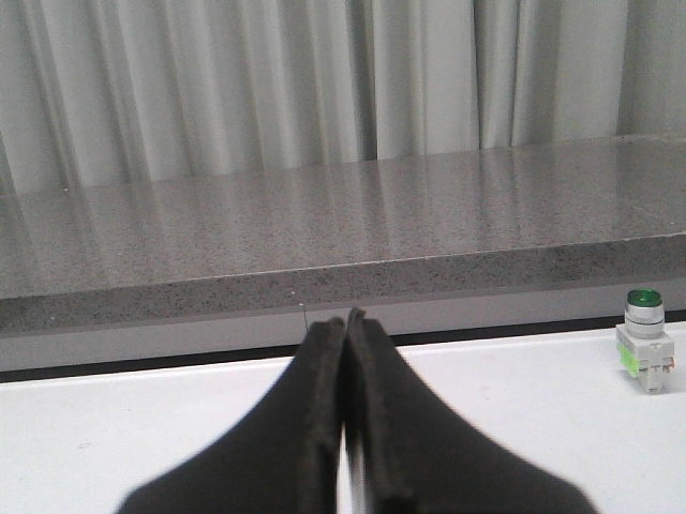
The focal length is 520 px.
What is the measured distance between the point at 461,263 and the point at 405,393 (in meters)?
0.44

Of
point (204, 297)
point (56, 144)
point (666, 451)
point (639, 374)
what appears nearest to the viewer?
point (666, 451)

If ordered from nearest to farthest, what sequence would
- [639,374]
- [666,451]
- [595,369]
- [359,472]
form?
1. [359,472]
2. [666,451]
3. [639,374]
4. [595,369]

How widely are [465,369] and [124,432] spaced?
307mm

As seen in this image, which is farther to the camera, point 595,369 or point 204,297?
point 204,297

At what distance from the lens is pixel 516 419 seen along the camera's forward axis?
1.370ft

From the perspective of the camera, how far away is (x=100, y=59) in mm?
1093

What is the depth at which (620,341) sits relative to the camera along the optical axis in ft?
1.46

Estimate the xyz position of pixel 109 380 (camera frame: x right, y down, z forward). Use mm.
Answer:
(-238, 150, 540)

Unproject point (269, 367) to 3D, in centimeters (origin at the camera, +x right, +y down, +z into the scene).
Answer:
(-7.5, 13.7, 53.4)

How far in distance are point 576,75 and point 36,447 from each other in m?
1.13

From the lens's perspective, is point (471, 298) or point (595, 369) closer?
point (595, 369)

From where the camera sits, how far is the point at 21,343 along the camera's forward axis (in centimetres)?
54.1

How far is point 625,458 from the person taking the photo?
1.197ft

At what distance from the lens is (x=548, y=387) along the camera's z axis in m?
0.45

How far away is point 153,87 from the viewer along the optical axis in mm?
1095

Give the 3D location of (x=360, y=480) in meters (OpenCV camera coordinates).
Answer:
(0.003, 0.040, 0.085)

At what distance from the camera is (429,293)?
526 mm

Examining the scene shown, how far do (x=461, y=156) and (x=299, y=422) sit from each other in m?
1.00

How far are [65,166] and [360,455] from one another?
124.7 centimetres

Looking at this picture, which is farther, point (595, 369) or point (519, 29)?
point (519, 29)

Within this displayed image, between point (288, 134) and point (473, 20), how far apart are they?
1.421ft

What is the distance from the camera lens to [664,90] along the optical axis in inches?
44.74
